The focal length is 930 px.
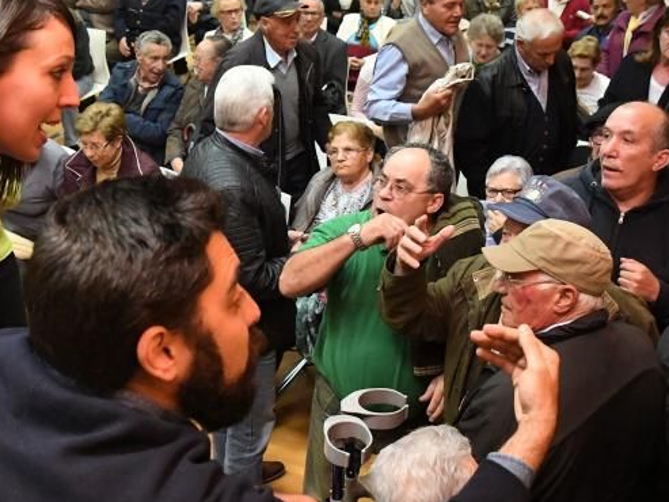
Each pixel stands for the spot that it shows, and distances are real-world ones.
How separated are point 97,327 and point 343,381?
1704 mm

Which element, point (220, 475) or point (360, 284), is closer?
point (220, 475)

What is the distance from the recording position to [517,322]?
6.66 feet

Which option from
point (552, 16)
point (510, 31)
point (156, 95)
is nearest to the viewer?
point (552, 16)

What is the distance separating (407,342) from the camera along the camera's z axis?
2690 mm

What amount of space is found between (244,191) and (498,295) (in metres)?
0.95

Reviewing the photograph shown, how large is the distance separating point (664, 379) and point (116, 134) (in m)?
2.63

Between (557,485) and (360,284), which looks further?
(360,284)

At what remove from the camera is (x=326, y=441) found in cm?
210

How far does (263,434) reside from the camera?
128 inches

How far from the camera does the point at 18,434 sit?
1.04 meters

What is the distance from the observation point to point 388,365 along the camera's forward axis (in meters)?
2.69

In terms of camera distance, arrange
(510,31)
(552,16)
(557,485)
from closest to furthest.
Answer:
(557,485), (552,16), (510,31)

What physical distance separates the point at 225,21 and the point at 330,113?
1.21 metres

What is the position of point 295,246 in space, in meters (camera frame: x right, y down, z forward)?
(-0.14, -0.02, 3.43)

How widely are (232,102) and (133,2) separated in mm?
4683

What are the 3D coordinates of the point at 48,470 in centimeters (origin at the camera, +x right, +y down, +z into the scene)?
(-31, 24, 101)

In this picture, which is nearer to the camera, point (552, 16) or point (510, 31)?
point (552, 16)

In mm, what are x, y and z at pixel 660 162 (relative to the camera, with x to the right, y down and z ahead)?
(1055, -287, 3007)

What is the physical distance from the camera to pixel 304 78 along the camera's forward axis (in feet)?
15.7

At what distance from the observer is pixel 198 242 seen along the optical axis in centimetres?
113

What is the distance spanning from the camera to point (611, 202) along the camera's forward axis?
3.07 m

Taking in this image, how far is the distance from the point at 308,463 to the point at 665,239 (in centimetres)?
135
